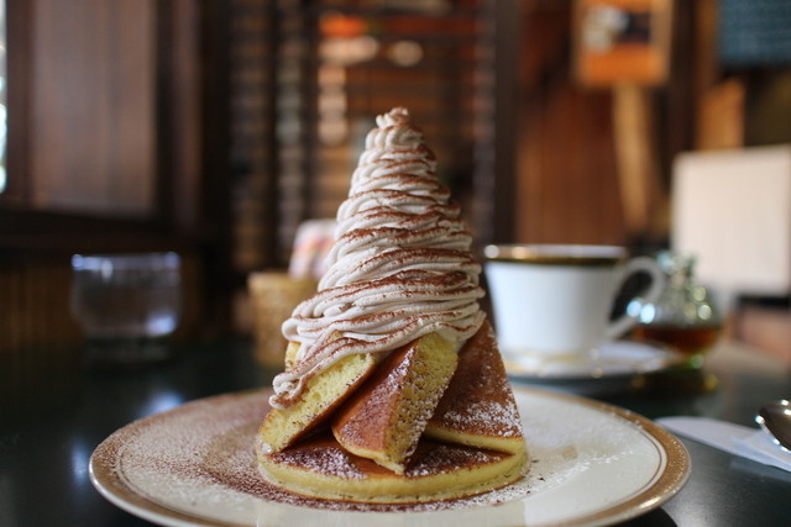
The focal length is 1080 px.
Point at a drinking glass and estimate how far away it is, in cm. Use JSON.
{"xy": [126, 305], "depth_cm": 73.2}
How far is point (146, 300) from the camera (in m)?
0.74
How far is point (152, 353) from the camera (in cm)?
75.2
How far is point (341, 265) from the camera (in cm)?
50.4
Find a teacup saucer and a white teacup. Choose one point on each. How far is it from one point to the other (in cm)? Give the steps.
Teacup saucer: pixel (592, 367), depth ~ 66.4 cm
White teacup: pixel (561, 296), depth ~ 67.5 cm
Offset across the image ~ 4.6 cm
Depth offset = 67.5 - 66.4 = 1.1 cm
Distance = sqrt(offset across the image**2 + depth offset**2) = sqrt(4.6**2 + 1.1**2) = 4.7 cm
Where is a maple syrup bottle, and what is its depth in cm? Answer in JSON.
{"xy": [680, 312], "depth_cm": 72.2}
